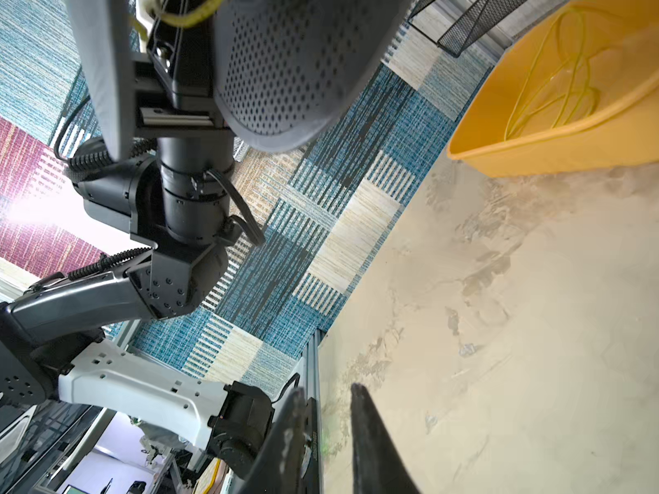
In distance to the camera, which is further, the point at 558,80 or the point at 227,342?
the point at 227,342

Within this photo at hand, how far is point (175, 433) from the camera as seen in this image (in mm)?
372

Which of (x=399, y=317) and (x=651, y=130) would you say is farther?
(x=399, y=317)

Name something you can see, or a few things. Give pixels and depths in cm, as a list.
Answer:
- yellow bin (578, 145): 20.1 cm

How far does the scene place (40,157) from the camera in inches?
23.41

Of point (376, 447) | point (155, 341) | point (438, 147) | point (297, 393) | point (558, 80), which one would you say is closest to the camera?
point (376, 447)

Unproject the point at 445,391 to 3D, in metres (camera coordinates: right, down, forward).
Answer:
(0.106, 0.124, 0.258)

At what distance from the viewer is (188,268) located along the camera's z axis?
0.795ft

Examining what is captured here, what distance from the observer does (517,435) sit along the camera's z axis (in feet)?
0.612

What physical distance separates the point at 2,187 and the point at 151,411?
2.084 feet

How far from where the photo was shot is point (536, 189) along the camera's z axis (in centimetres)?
28.3

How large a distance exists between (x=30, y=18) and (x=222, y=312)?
0.679 m

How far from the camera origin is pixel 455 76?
2.035 ft

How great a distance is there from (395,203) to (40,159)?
78.9 cm

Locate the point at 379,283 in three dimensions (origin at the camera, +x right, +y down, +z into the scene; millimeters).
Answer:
(91, 62, 517)

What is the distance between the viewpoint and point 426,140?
25.37 inches

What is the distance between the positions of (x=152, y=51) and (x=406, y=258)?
404mm

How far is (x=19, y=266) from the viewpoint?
25.17 inches
